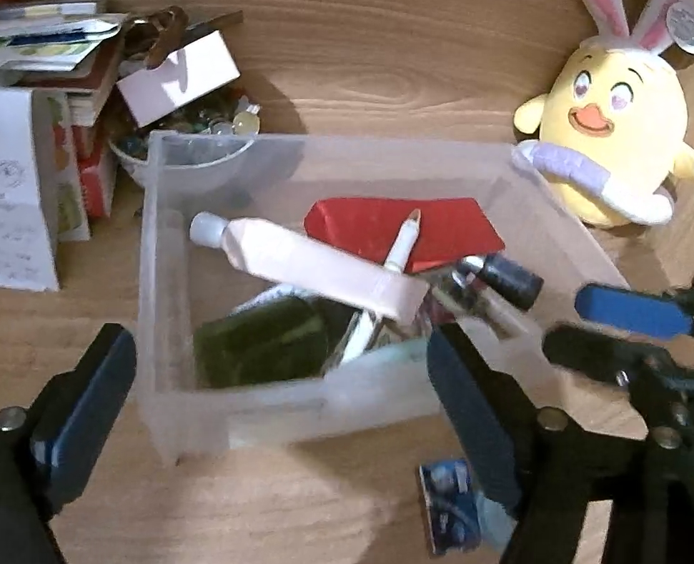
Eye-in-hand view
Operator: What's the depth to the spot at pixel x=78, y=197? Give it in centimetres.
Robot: 23.3 centimetres
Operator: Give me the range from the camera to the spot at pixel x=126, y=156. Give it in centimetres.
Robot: 23.9 centimetres
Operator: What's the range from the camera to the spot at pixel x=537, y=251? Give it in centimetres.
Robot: 29.8 centimetres
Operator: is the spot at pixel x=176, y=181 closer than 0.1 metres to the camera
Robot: nope
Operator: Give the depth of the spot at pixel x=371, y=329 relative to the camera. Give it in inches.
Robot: 8.7 inches
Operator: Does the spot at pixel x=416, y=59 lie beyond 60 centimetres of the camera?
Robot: nope
